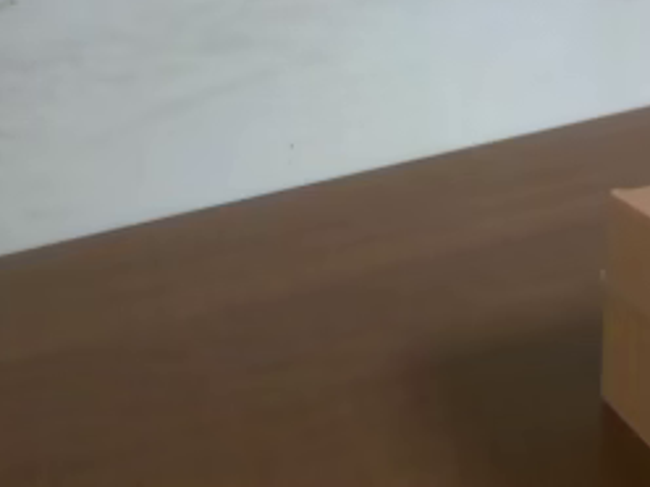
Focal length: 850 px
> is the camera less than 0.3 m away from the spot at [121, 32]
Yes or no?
no
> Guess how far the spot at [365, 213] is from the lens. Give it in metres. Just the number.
0.587
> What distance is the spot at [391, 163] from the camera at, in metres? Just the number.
0.663
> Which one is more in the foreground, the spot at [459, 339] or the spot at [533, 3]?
spot at [459, 339]
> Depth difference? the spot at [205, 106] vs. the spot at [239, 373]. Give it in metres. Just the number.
0.169
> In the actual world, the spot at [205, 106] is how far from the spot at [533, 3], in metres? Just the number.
0.251
